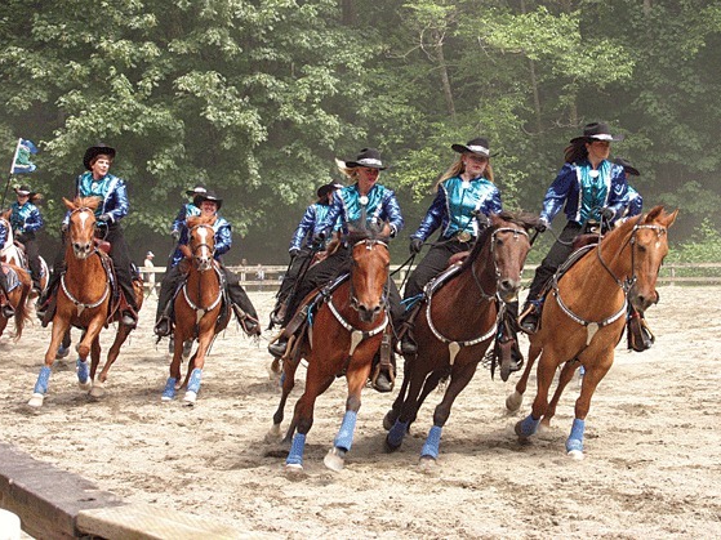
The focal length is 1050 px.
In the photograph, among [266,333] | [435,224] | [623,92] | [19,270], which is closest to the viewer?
[435,224]

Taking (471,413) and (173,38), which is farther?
(173,38)

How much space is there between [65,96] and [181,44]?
424cm

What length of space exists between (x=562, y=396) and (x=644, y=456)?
3930 millimetres

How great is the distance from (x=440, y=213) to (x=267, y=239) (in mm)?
33450

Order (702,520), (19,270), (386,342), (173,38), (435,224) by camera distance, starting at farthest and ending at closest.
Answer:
(173,38), (19,270), (435,224), (386,342), (702,520)

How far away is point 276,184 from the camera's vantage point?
36.7 metres

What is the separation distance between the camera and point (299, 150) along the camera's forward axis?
37226 millimetres

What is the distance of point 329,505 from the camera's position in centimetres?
733

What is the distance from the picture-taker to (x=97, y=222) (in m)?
12.3

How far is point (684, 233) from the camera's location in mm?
44864

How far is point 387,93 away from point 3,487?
4023 centimetres

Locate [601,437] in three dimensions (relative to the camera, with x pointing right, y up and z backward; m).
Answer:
(2.33, -1.62, -10.12)

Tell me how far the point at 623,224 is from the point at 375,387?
2.63m

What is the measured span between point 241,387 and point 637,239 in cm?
672

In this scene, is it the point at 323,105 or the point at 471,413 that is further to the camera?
the point at 323,105

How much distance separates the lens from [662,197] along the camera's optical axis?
1701 inches

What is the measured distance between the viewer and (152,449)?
31.4 feet

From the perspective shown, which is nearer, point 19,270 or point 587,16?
point 19,270

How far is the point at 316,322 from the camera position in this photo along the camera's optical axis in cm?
870

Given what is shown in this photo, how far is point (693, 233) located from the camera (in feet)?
146

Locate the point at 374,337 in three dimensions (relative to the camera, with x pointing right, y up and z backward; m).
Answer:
(0.11, -0.54, -8.46)

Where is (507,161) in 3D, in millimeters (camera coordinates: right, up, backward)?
(5859, 4317, -41670)
